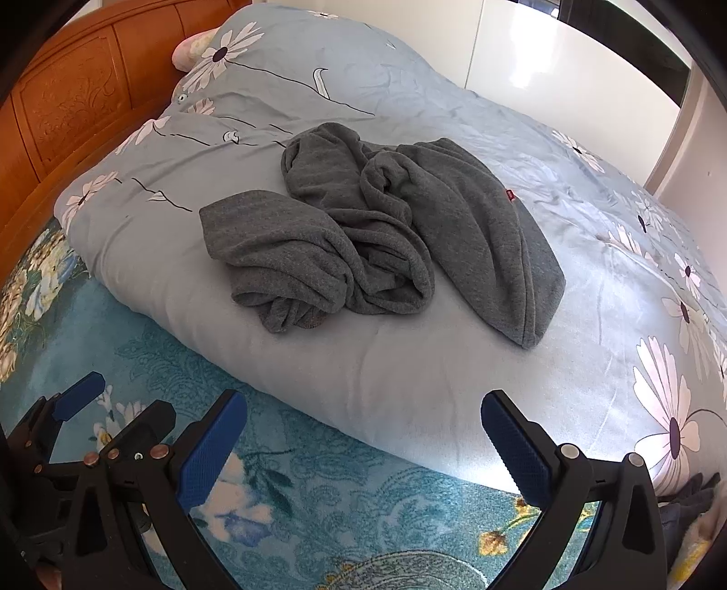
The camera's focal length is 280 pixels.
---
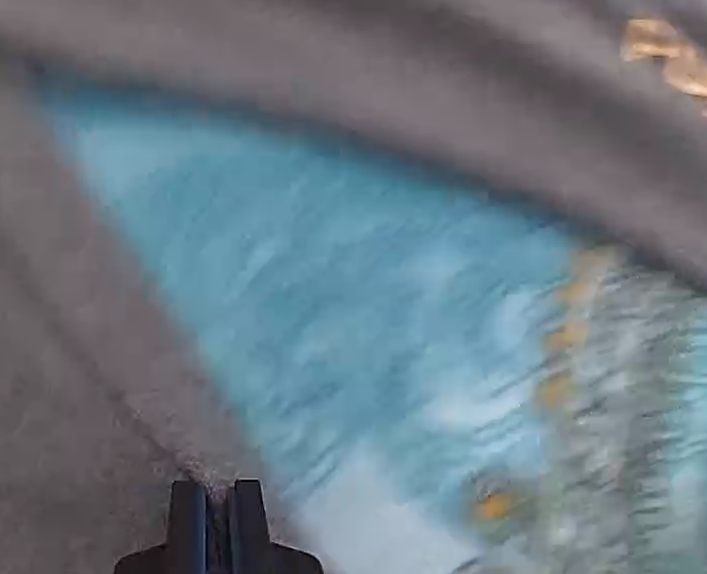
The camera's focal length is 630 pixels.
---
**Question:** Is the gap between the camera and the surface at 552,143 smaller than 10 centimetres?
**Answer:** No.

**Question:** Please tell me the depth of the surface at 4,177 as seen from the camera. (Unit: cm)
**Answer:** 17.3 centimetres.

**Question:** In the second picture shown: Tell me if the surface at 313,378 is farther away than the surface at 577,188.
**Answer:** No.

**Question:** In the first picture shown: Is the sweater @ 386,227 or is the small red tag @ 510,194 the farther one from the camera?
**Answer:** The small red tag.

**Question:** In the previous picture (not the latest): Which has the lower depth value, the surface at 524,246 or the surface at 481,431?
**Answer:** The surface at 481,431.

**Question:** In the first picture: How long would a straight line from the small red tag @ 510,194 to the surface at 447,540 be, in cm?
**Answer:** 31.8 centimetres.

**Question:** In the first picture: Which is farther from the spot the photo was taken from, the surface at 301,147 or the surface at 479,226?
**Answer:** The surface at 301,147.

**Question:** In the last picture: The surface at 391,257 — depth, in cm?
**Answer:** 17.2 centimetres.

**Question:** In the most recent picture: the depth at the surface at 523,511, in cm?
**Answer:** 13.9 centimetres.

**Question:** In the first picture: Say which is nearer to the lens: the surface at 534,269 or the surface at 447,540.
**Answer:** The surface at 447,540.

